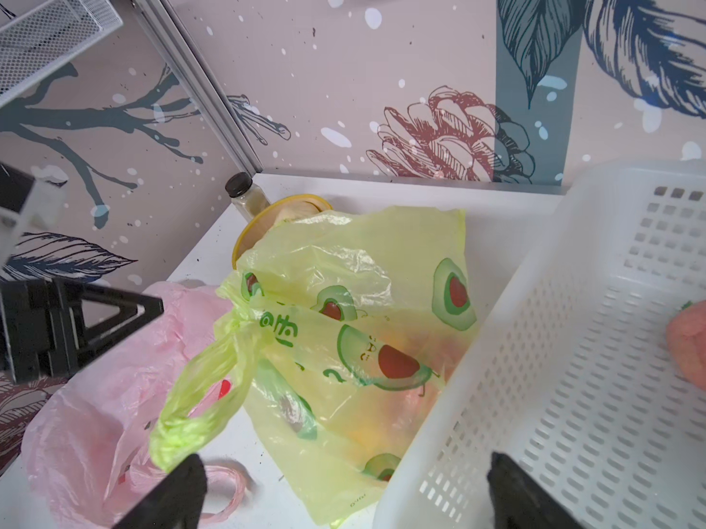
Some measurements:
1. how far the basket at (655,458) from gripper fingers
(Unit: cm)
Something like 27.8cm.
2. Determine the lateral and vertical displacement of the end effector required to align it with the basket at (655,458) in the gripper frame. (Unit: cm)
Shift 22.7cm to the right and 12.5cm down.
